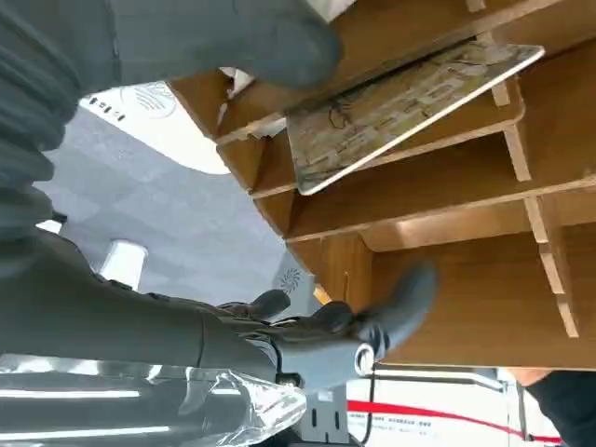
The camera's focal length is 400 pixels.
[INFO] pixel column 85, row 178 z-depth: 214.1 cm
[INFO] pixel column 117, row 112 z-depth: 23.2 cm
[INFO] pixel column 232, row 106 z-depth: 15.4 cm
[INFO] pixel column 113, row 203 z-depth: 234.9 cm
[INFO] pixel column 386, row 246 z-depth: 22.5 cm
